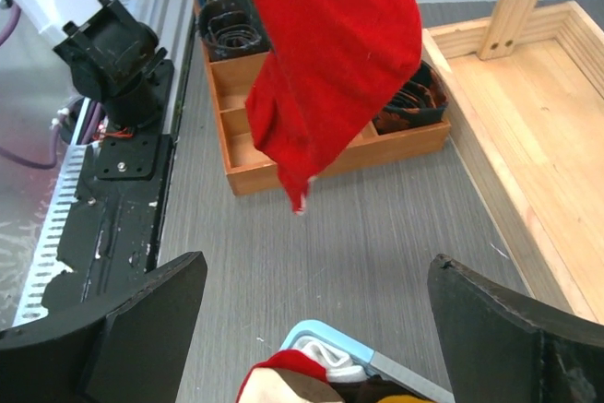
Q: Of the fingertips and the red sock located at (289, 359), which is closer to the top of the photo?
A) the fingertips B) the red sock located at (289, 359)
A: A
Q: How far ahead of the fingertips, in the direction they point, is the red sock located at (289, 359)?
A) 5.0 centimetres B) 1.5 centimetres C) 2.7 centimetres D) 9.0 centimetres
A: C
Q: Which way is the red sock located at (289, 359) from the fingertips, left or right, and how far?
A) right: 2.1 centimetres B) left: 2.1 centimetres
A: B
